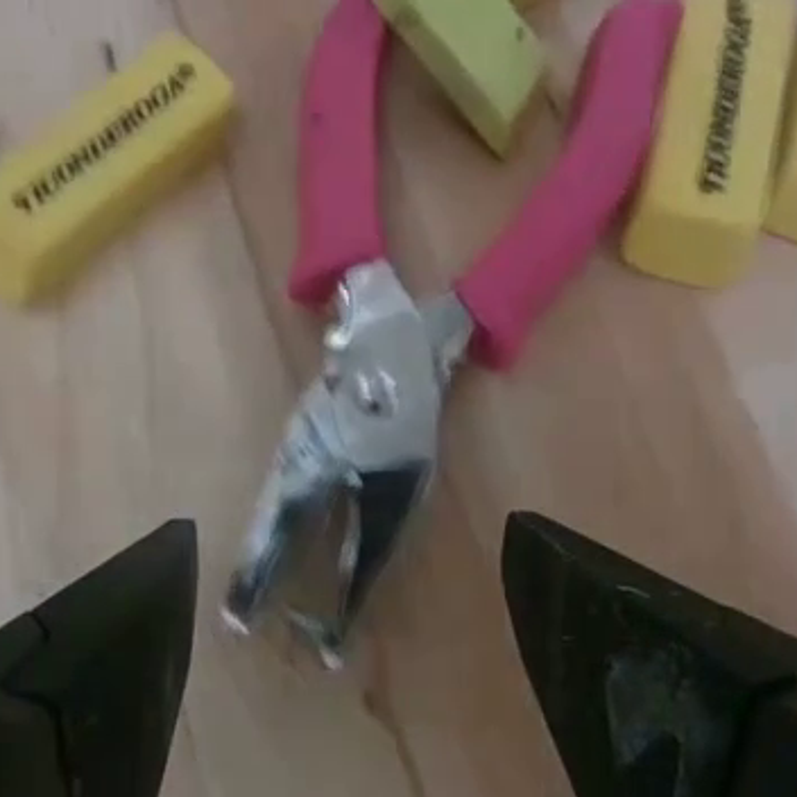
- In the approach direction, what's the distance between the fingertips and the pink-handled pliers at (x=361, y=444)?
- 0.6 in or so.
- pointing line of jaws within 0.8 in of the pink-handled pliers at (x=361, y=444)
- Yes.
